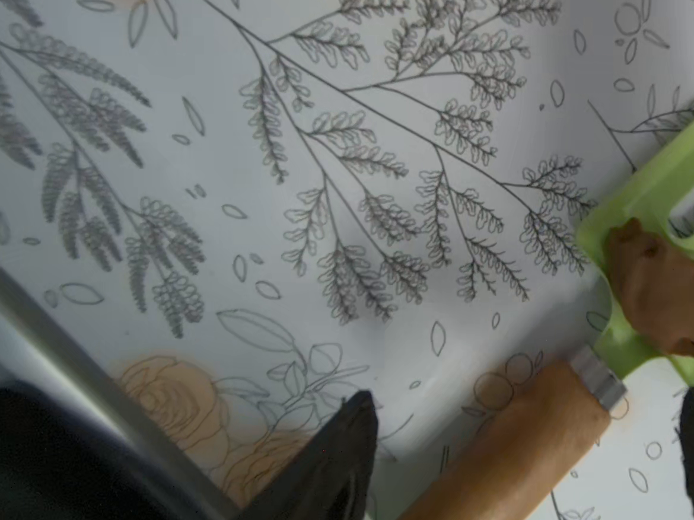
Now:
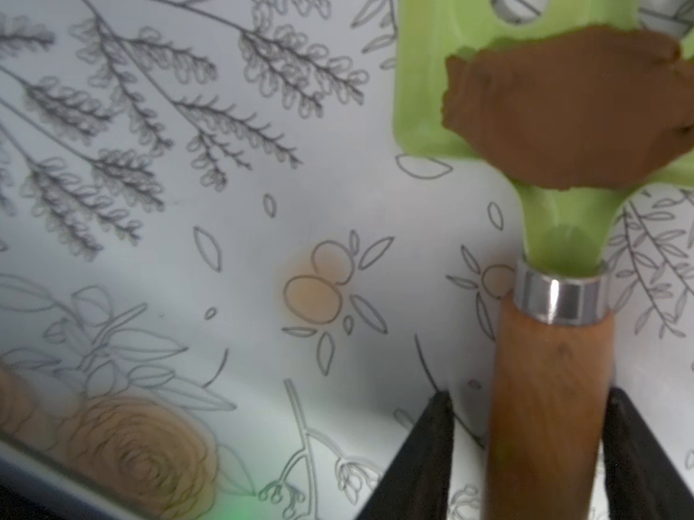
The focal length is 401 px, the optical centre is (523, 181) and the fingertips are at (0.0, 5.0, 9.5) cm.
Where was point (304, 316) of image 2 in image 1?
[481, 402]
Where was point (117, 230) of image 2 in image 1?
[377, 308]
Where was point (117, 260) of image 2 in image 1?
[364, 329]
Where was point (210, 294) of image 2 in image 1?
[421, 371]
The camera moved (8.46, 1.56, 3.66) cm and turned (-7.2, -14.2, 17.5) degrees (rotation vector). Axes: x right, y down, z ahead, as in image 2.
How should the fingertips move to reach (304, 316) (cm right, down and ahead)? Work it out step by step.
In image 1: (481, 402)
Lens distortion: small
Without the rotation = (481, 402) rotated by (7.2, 14.2, -17.5) degrees = (638, 333)
Disparity in x = 638 - 304 = 334 px
Pixels from centre = 638 - 523 = 115 px
Depth = (focal length × move right - pixels from centre × move ahead) / disparity = (401 × 8.46 - 115 × 3.66) / 334 = (3392.46 - 420.9) / 334 = 2971.56 / 334 = 8.9 cm
Right of the camera ≈ -4.9 cm
Down from the camera ≈ 2.8 cm
Offset = (right, down, depth) - fingertips = (-4.9, 2.8, 8.9) - (0.0, 5.0, 9.5) = (-4.9, -2.2, -0.6) cm
Would the fingertips close on that exact spot? no
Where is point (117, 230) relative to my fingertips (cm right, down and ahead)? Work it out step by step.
In image 1: (377, 308)
Lens distortion: small
Without the rotation = (377, 308) rotated by (7.2, 14.2, -17.5) degrees = (517, 271)
Disparity in x = 517 - 117 = 400 px
Pixels from centre = 517 - 523 = -6 px
Depth = (focal length × move right - pixels from centre × move ahead) / disparity = (401 × 8.46 - (-6) × 3.66) / 400 = (3392.46 - (-21.96)) / 400 = 3414.42 / 400 = 8.5 cm
Right of the camera = (x - centre x) × depth / focal length = (117 - 523) × 8.5 / 401 = -8.6 cm
Down from the camera = (y - centre y) × depth / focal length = (230 - 181) × 8.5 / 401 = 1.0 cm
Offset = (right, down, depth) - fingertips = (-8.6, 1.0, 8.5) - (0.0, 5.0, 9.5) = (-8.6, -4.0, -1.0) cm
Would the fingertips close on that exact spot? no
